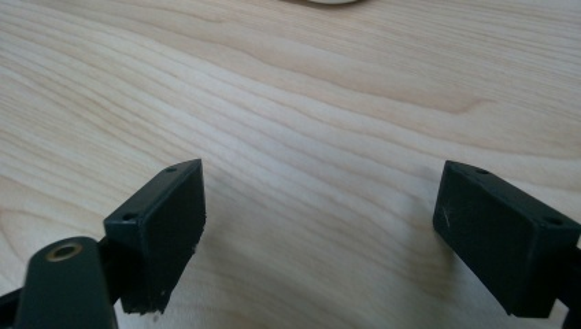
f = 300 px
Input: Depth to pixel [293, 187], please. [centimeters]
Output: I'd say 11.2cm.
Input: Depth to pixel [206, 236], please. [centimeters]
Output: I'd say 10.5cm.
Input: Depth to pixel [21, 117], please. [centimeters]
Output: I'd say 13.7cm.
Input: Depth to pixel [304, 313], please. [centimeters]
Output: I'd say 9.1cm.
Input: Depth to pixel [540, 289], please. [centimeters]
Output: I'd say 6.0cm.
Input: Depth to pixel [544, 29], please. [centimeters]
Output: I'd say 14.3cm.
